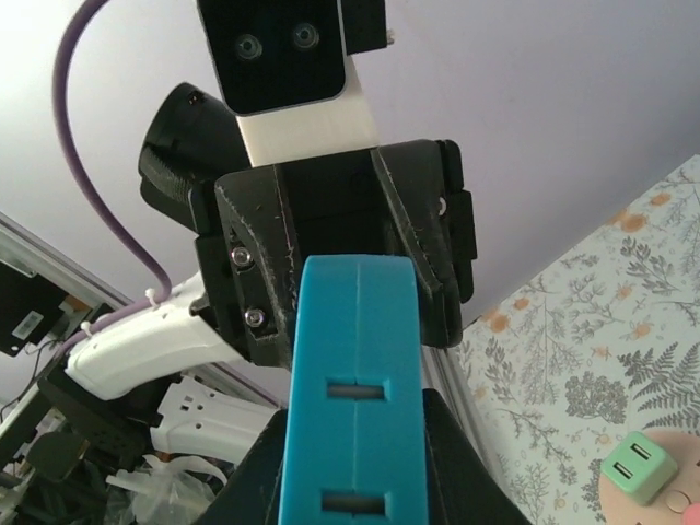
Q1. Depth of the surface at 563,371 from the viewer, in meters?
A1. 0.53

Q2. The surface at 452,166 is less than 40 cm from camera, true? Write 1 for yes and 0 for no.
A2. 1

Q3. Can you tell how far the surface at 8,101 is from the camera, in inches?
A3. 22

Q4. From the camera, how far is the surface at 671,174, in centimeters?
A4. 60

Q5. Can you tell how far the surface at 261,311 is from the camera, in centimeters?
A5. 15

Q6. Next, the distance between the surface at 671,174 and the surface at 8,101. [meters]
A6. 0.83

